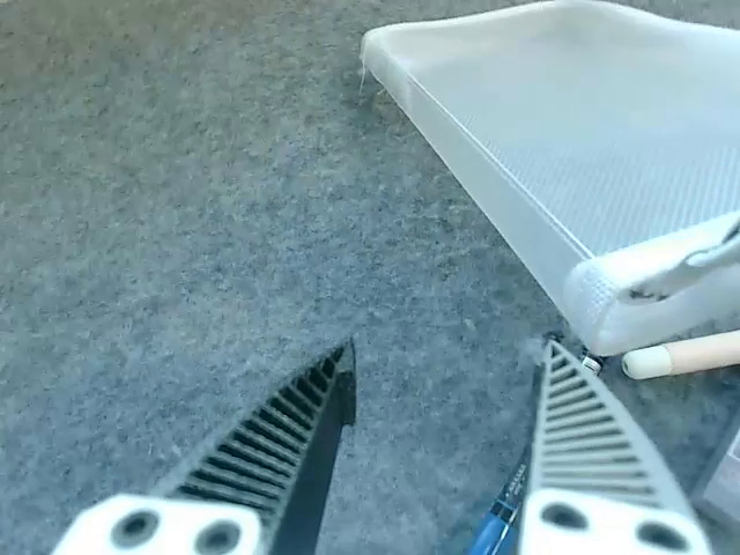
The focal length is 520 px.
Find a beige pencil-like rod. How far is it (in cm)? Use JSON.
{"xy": [694, 353], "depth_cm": 19.9}
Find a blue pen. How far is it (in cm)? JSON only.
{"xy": [498, 527], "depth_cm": 18.8}
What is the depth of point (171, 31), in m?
0.365
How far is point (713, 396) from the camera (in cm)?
20.3
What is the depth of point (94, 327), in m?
0.253
